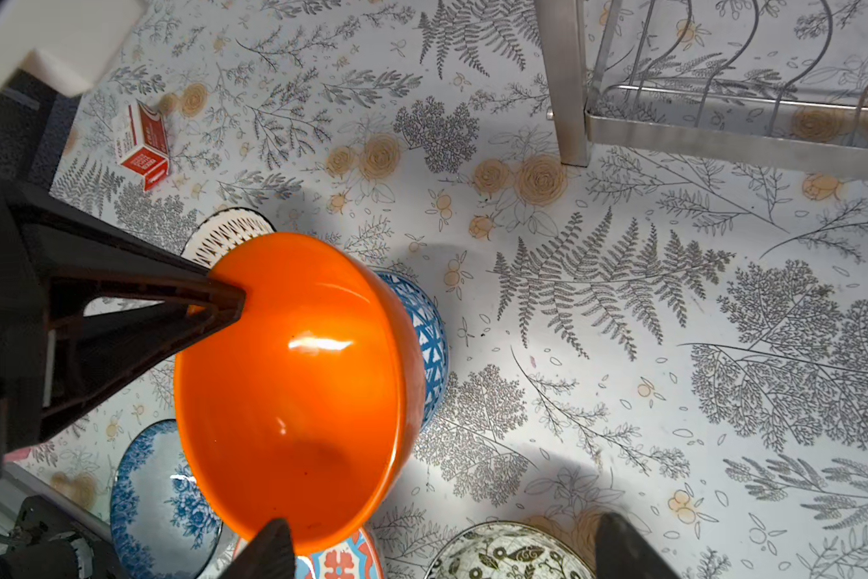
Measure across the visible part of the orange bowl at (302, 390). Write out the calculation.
True span: about 10.9 cm
Opposite edges: (241, 535), (352, 259)
Span in pixels = sqrt((352 - 241)^2 + (535 - 259)^2) = 297 px
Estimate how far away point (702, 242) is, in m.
0.294
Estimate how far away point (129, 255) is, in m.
0.148
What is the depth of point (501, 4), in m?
0.382
